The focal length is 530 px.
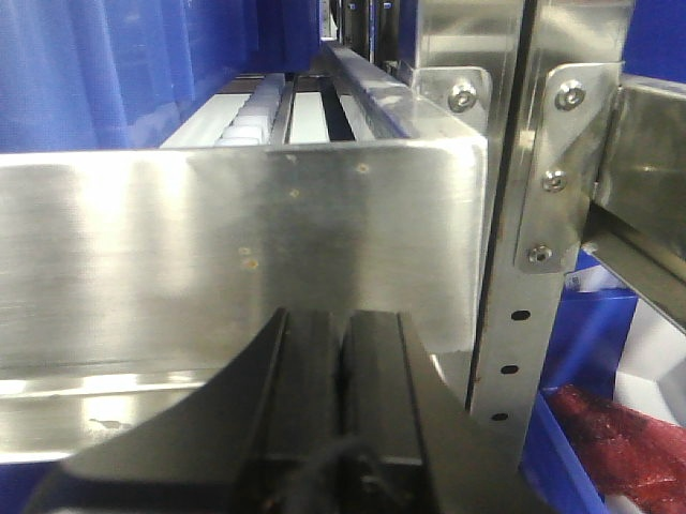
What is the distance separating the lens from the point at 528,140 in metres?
0.285

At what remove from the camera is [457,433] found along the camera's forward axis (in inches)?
2.85

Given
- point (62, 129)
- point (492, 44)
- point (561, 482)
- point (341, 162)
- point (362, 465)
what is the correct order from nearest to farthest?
point (362, 465) → point (341, 162) → point (62, 129) → point (492, 44) → point (561, 482)

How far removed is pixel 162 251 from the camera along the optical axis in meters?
0.151

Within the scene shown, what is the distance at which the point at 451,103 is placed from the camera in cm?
26.4

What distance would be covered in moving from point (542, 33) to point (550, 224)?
4.25 inches

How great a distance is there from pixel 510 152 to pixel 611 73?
60 mm

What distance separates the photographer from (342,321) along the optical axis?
17.7 cm

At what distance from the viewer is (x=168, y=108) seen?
0.880 ft

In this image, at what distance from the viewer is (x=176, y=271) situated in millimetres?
149

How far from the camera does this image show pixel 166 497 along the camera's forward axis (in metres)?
0.053

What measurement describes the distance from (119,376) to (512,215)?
0.743ft

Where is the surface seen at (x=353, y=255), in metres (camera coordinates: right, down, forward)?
(0.007, 0.006, 0.157)

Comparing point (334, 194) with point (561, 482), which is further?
point (561, 482)

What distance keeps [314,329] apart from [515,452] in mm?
397

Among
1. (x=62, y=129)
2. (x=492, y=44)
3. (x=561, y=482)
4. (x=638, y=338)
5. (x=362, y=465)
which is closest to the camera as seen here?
(x=362, y=465)

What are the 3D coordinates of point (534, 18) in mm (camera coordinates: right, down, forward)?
(95, -100, 247)

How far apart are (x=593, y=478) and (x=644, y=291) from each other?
610 millimetres

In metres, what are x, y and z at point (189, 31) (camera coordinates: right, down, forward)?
(-0.082, -0.117, 0.307)

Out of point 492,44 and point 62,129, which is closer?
point 62,129

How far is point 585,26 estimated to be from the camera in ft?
0.837

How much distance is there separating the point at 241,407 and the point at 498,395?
0.336 metres

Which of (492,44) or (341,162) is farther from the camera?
(492,44)
